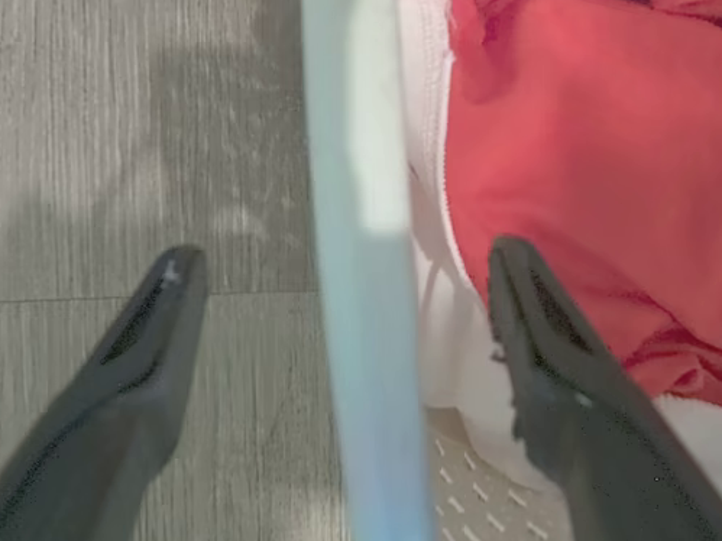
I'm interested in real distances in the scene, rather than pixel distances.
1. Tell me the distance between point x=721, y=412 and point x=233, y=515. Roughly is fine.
16 centimetres
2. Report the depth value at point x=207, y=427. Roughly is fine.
25 centimetres
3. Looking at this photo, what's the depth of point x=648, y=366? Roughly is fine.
20 centimetres
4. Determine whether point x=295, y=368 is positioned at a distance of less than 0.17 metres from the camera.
Nope
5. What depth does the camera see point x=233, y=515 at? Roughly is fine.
26 centimetres
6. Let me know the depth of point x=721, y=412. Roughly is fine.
20 centimetres
